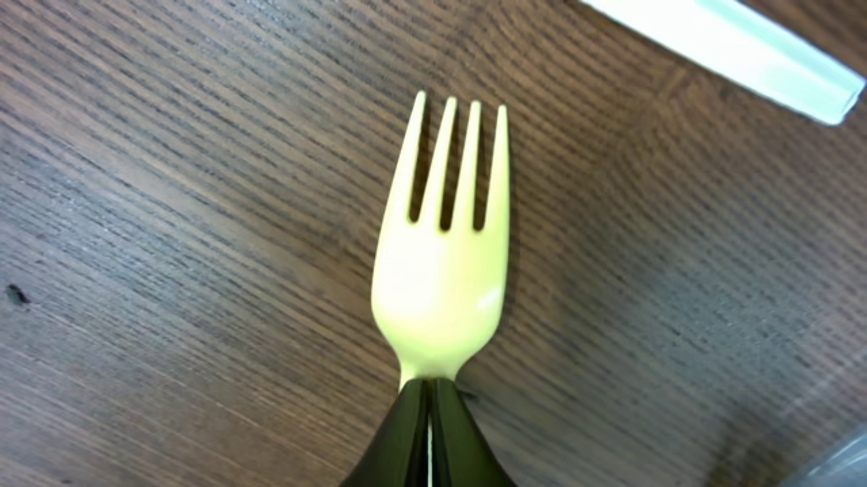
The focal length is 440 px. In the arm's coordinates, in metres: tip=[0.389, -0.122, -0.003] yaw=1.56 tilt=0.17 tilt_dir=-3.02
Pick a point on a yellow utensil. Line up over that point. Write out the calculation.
Yellow utensil: at (438, 292)
Where the gripper would land: (432, 373)
Offset right in the picture ≈ 0.002 m
Offset up in the picture ≈ 0.025 m
Picture right, in the arm's axes = (cos(yaw), sin(yaw)) = (cos(1.56), sin(1.56)) = (0.011, 1.000)
Picture up, in the arm's axes = (-sin(yaw), cos(yaw)) = (-1.000, 0.011)
Move = offset right × picture right + offset up × picture up = 0.002 × (0.011, 1.000) + 0.025 × (-1.000, 0.011) = (-0.025, 0.002) m
New position = tip + move = (0.389, -0.122) + (-0.025, 0.002) = (0.364, -0.120) m
Distance to move = √((-0.025)² + 0.002²) = 0.025 m
Lined up before the move (within 0.02 m)? 0.025 ≥ 0.02, so no
